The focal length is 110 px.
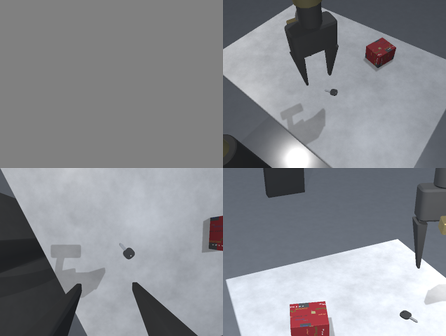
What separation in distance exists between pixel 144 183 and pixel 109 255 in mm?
167

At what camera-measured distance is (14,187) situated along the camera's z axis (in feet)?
0.699

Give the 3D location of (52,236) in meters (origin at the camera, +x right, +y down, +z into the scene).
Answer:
(-0.132, -0.036, 0.232)

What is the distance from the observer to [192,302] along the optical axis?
0.269 meters

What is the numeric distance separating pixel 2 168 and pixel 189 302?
51.3cm

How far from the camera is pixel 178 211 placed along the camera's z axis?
230 mm

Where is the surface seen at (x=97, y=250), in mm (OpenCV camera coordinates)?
(-32, -3, 241)

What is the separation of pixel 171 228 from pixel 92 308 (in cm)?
26.6

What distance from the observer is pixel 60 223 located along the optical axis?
0.228m

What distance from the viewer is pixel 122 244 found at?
0.239 m

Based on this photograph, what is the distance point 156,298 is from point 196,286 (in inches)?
3.85

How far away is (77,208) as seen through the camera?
8.79 inches

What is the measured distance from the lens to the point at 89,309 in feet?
0.874

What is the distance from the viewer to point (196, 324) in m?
0.281

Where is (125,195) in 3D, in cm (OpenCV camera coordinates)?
(3.0, -11.9, 22.1)

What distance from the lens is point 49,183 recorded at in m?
0.213
